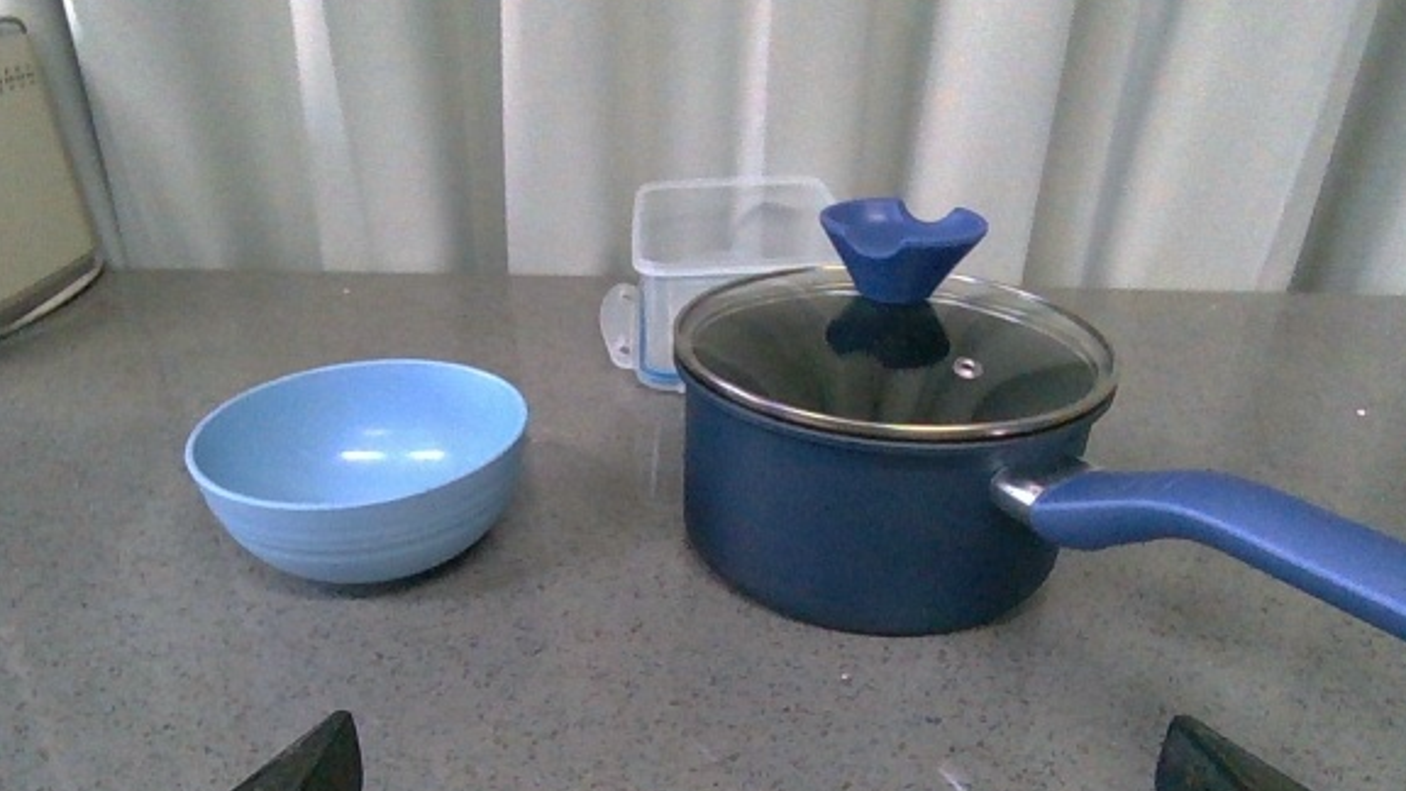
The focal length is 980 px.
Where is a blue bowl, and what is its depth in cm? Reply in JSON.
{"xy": [362, 472], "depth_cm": 44.9}
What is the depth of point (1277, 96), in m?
0.661
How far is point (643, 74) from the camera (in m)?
0.691
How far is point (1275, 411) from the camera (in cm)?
55.0
